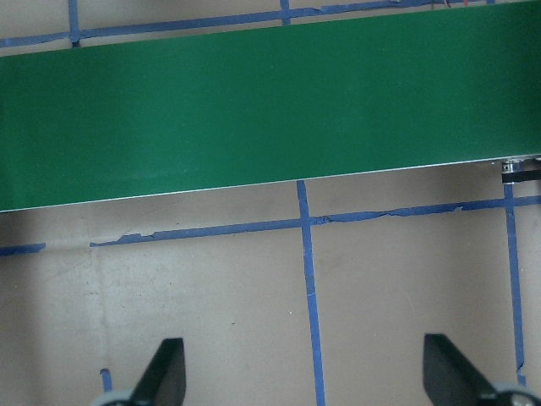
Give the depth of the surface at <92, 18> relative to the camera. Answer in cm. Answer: 44.6 centimeters
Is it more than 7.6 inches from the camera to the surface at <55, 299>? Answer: yes
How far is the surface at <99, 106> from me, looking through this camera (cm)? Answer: 38.2 centimeters
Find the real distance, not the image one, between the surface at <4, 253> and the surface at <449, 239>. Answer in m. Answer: 0.516 meters
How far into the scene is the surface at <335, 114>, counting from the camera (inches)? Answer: 15.0 inches
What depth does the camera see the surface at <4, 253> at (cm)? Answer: 45.4 centimeters
